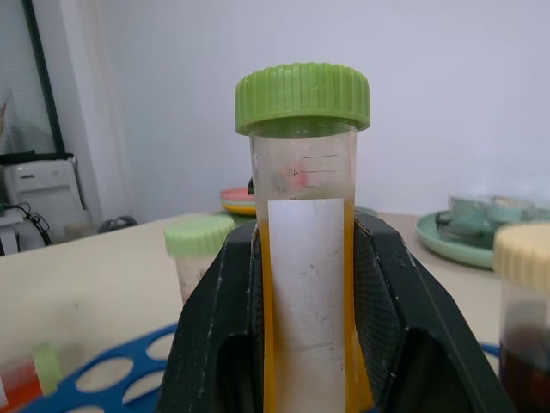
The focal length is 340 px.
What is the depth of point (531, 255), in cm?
9.9
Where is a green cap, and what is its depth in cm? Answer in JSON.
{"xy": [296, 89], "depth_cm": 7.1}
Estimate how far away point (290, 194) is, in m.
0.08
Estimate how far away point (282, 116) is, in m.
0.07
